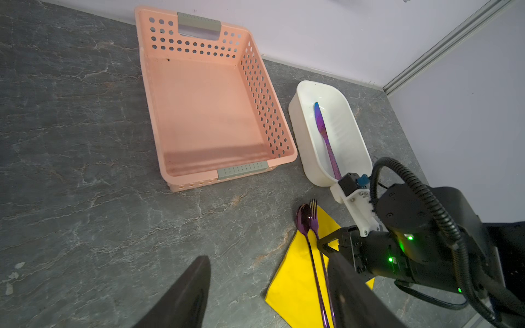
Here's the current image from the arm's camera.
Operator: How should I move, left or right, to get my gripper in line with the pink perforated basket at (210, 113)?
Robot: Left.
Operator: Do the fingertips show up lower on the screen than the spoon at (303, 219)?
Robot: Yes.
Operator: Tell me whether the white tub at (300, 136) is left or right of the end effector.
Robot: Right.
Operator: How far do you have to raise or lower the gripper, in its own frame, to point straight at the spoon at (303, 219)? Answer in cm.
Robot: 16.6 centimetres down.
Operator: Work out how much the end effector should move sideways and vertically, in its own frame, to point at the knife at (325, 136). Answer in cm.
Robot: 16.1 centimetres right and 7.4 centimetres down.
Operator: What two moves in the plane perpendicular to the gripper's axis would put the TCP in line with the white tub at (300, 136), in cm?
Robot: 8.3 centimetres right and 5.1 centimetres down.
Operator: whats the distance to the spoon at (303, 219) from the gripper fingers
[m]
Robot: 0.280 metres.
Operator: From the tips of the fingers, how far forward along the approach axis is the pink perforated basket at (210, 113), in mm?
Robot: 315 millimetres.
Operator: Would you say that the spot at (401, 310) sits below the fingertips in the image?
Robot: Yes.
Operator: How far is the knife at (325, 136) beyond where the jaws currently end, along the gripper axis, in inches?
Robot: 15.5 inches.
